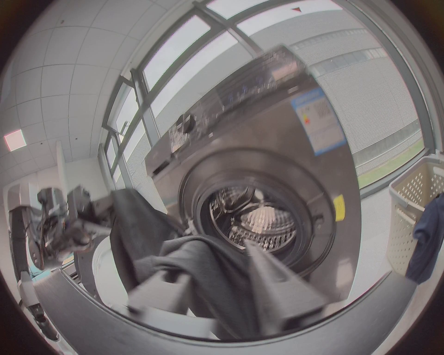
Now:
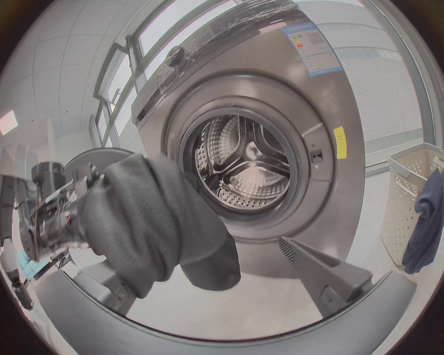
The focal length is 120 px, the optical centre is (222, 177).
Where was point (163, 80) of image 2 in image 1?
[177, 146]
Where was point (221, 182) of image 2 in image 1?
[233, 219]
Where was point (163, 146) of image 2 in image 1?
[180, 203]
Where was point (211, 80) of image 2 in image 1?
[222, 153]
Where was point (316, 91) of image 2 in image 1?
[319, 166]
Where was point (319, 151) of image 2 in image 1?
[320, 214]
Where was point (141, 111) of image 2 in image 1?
[156, 168]
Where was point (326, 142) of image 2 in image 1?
[327, 206]
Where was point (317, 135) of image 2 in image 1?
[319, 202]
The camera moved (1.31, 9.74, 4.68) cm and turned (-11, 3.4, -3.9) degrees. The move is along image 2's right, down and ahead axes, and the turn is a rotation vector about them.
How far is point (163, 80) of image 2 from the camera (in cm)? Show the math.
Same point in image 1: (177, 146)
Lens distortion: too large to triangulate
Depth ≈ 23.7 cm
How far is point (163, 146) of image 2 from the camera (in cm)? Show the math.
Same point in image 1: (180, 203)
Lens distortion: too large to triangulate
Depth ≈ 34.8 cm
